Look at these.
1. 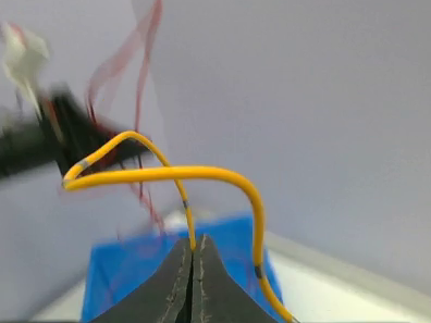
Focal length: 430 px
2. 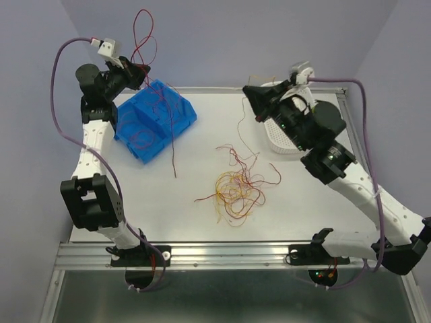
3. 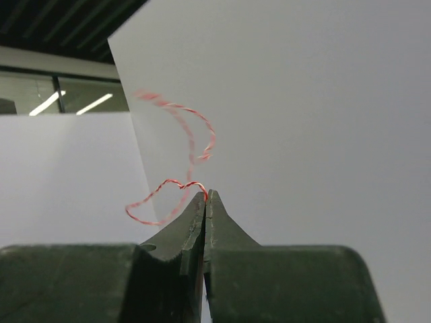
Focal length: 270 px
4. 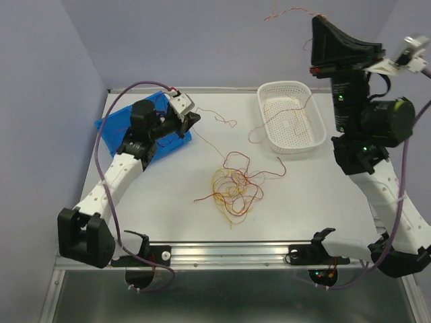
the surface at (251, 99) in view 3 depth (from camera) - 0.635 m
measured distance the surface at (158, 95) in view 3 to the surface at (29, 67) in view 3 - 3.195 m
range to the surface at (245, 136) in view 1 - 0.845 m
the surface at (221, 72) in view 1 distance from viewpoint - 0.806 m
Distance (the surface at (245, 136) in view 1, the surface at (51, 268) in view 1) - 0.454 m
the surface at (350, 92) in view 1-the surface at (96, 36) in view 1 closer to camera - the surface at (350, 92) in view 1
